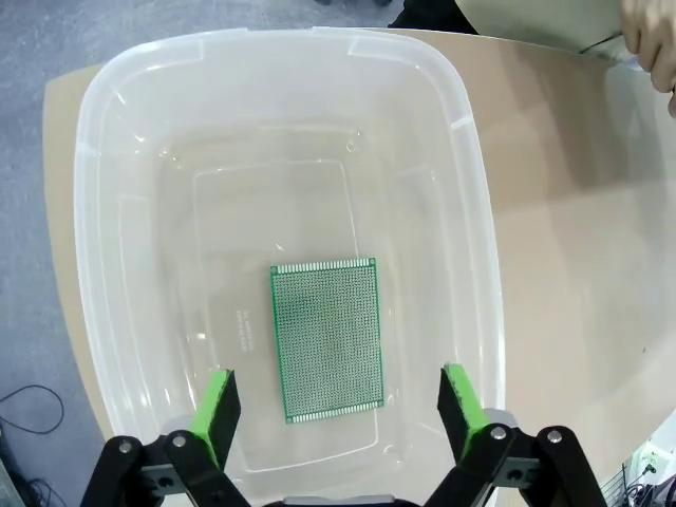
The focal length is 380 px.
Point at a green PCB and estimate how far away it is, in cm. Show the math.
Location: (324, 301)
Edges: (277, 344), (379, 335)
Apparent span = √((379 − 277)² + (344 − 335)²) = 102 px
Physical span ≈ 7.8 cm
Depth = focal length × physical span ÷ apparent span = 380 × 7.8 ÷ 102 = 29.1 cm
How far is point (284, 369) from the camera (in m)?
0.269
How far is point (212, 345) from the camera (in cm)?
25.7
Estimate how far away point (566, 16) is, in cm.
32.2
